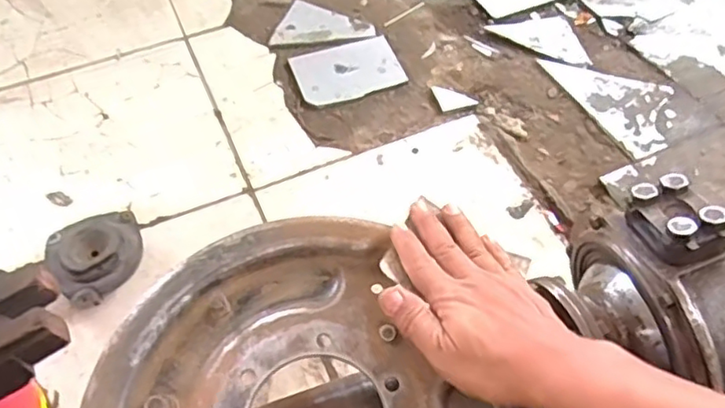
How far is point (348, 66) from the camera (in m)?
1.148
